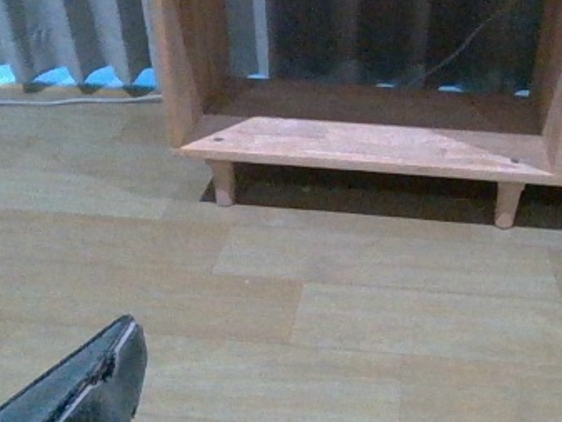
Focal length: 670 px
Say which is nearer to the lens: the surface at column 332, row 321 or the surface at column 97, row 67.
The surface at column 332, row 321, it seems.
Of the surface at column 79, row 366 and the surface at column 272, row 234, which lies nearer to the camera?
The surface at column 79, row 366 is nearer the lens.
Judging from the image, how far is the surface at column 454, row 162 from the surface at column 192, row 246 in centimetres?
Approximately 41.8 centimeters.
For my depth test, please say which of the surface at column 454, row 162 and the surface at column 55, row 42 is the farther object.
It would be the surface at column 55, row 42.
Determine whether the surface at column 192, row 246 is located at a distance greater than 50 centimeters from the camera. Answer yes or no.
Yes
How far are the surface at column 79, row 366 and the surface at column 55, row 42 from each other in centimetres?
My estimate is 141.0 centimeters.
